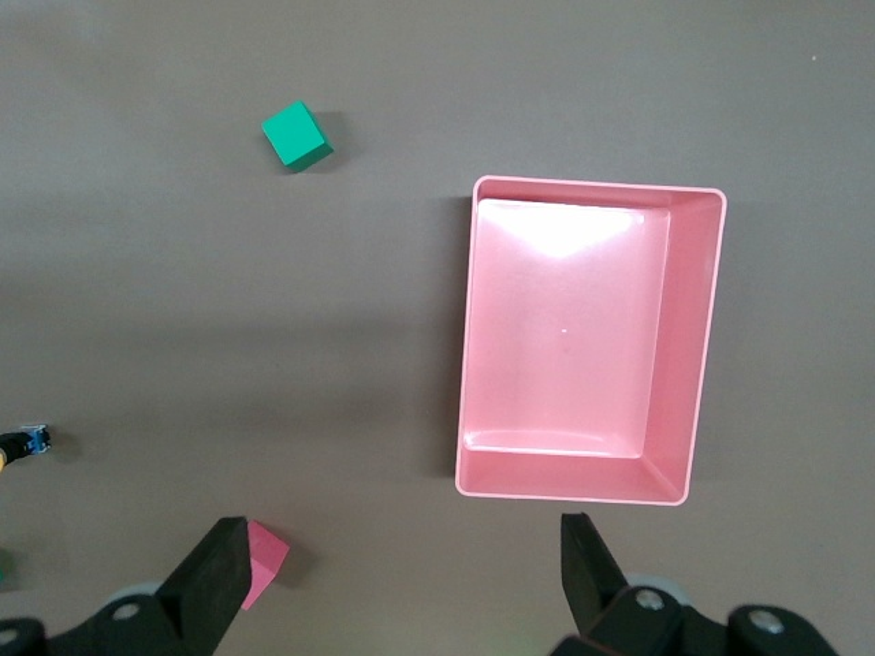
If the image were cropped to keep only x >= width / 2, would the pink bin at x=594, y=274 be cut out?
no
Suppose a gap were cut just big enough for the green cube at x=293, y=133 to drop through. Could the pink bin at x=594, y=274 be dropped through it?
no
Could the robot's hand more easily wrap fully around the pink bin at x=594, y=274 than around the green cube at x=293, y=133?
no
